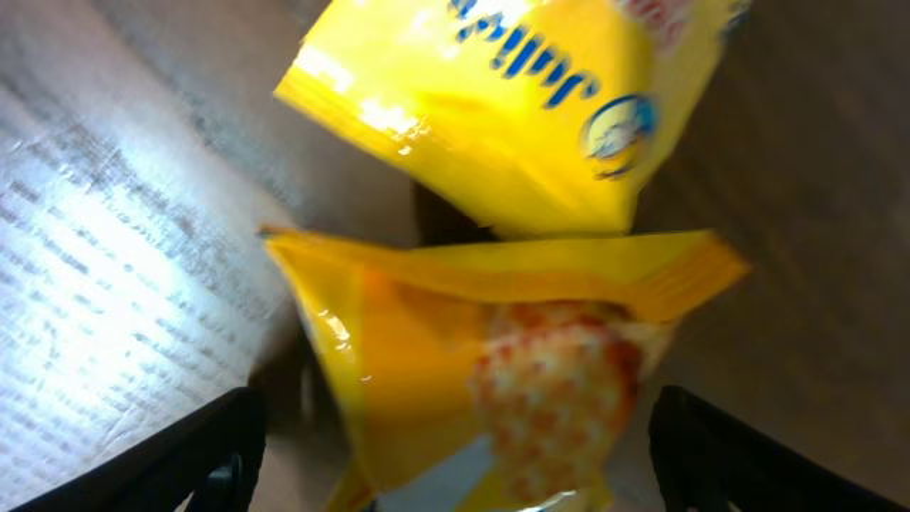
Q: In the end effector frame, what up/down move lines me up with the yellow snack packet at x=491, y=342? [millimeters]
A: up: 36 millimetres
Q: Estimate the left/right move needed to align the gripper with the yellow snack packet at x=491, y=342. [millimeters]
A: right: 6 millimetres
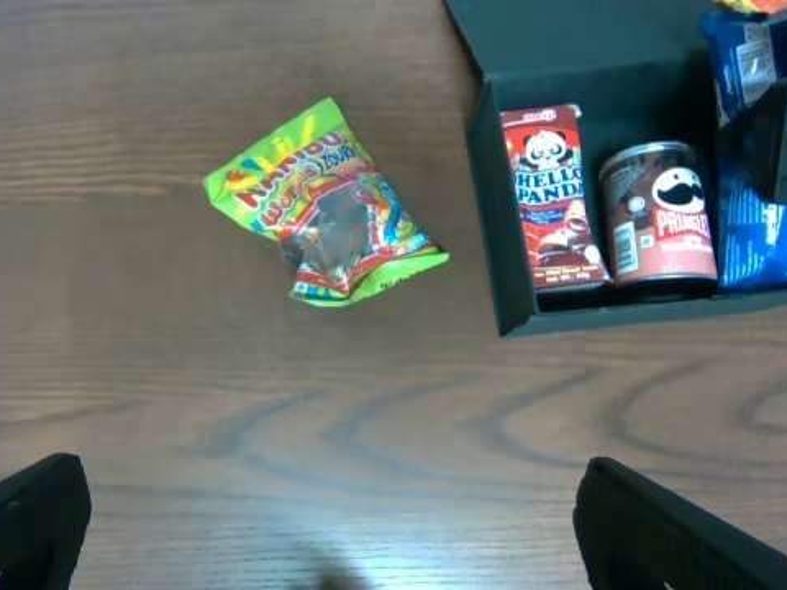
Q: Estimate the left/right move needed to align the gripper with the blue packet at x=761, y=248. [millimeters]
A: right: 287 millimetres
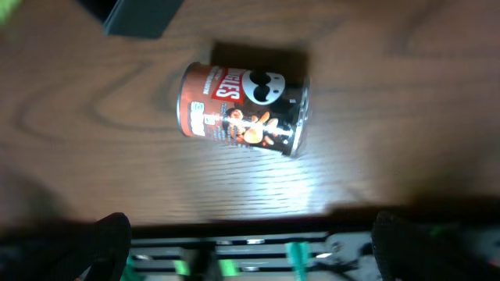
Q: Estimate the left/right move needed to align the gripper with the small snack can. [millimeters]
A: left: 5 millimetres
